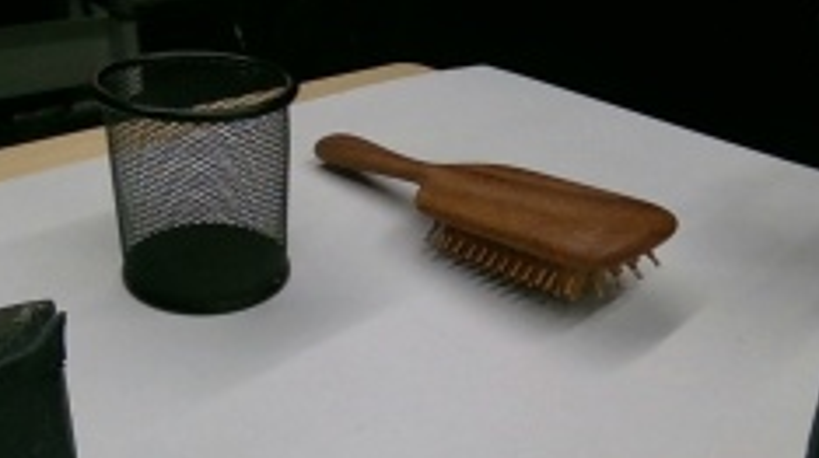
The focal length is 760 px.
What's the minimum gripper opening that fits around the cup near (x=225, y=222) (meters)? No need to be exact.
About 0.07 meters, judging by the image.
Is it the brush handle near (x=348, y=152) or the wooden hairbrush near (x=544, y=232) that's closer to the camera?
The closer one is the wooden hairbrush.
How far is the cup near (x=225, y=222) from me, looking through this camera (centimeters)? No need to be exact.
Maybe 34 centimeters.
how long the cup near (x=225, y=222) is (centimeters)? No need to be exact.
It's about 13 centimeters long.
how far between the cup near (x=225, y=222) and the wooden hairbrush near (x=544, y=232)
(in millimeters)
Somewhere around 151 millimeters.
